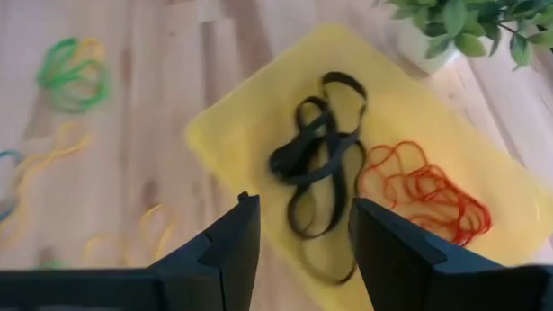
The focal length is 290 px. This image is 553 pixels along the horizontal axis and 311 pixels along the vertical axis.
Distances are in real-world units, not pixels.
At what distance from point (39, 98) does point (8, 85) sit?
0.161ft

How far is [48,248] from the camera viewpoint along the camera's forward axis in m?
0.296

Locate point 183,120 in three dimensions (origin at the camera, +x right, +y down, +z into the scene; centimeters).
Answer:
(-10.6, -4.0, 33.7)

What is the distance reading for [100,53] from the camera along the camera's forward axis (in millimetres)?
379

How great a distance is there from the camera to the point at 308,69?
1.143ft

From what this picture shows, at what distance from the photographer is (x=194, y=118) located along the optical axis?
1.107ft

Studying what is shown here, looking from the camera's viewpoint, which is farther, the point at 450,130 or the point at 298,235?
the point at 450,130

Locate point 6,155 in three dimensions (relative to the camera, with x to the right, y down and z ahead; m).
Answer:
(-0.308, 0.000, 0.335)

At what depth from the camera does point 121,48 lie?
1.247ft

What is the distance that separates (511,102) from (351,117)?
17.9cm

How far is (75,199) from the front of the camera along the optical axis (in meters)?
0.313

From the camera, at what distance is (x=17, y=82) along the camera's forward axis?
14.59 inches

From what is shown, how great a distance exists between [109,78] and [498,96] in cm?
45.8

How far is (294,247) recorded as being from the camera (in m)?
0.282

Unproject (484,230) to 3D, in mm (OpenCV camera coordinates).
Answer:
(195, 70, 270)

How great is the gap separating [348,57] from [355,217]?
29.6 centimetres

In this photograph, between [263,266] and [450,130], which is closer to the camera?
[263,266]

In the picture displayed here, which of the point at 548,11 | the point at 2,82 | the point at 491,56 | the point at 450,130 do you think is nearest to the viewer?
the point at 548,11

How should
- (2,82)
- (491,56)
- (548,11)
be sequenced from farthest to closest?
(2,82) → (491,56) → (548,11)

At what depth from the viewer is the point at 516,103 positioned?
1.039 feet

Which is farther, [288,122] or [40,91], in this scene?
[40,91]

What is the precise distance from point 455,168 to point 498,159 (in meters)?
0.047

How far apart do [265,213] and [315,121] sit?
0.105 meters
